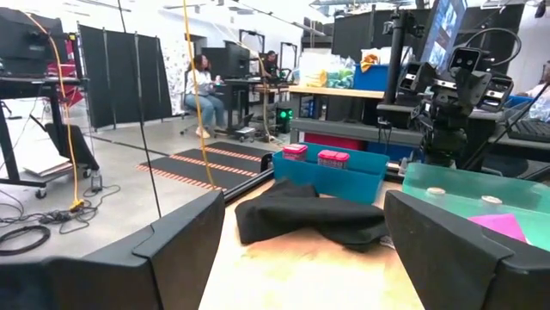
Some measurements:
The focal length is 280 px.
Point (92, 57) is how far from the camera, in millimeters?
roughly 4544 millimeters
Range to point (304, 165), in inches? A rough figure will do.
roughly 25 inches
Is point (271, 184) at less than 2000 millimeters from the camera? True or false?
true
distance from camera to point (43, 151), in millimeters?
roughly 2946 millimeters
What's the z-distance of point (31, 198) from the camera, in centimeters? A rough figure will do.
roughly 236 centimeters
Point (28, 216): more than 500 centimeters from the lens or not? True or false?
false
